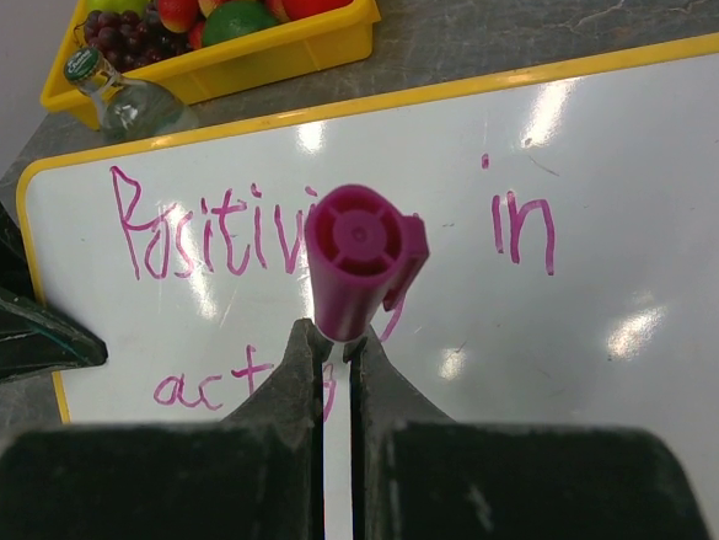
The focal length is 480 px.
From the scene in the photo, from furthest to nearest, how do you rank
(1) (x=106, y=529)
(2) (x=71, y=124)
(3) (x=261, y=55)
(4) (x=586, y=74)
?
(2) (x=71, y=124)
(3) (x=261, y=55)
(4) (x=586, y=74)
(1) (x=106, y=529)

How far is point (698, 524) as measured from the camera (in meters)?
0.033

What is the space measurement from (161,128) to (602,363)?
0.311 metres

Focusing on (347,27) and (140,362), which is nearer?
(140,362)

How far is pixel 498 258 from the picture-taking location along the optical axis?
0.181m

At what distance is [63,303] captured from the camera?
0.262 meters

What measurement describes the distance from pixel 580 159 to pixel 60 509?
0.174m

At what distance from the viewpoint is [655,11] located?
377 mm

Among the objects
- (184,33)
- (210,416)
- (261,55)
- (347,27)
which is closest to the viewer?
(210,416)

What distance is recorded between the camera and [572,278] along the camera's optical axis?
0.568ft

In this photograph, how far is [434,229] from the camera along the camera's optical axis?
18.7 centimetres

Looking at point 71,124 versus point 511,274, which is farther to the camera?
point 71,124

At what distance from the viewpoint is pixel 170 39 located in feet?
1.683

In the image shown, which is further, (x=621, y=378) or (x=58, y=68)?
(x=58, y=68)

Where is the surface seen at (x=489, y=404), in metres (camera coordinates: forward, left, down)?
(0.191, -0.051, 0.053)

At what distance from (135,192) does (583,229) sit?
0.654 feet

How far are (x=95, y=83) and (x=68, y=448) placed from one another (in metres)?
0.332

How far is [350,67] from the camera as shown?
1.508 ft

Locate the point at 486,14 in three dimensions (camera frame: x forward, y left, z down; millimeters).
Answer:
(432, -113, -229)

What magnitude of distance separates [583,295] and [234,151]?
15.3 cm

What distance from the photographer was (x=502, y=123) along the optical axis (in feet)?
0.565

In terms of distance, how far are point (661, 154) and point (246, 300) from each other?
0.171 metres

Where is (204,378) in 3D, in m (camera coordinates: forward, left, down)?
(0.237, 0.078, 0.054)
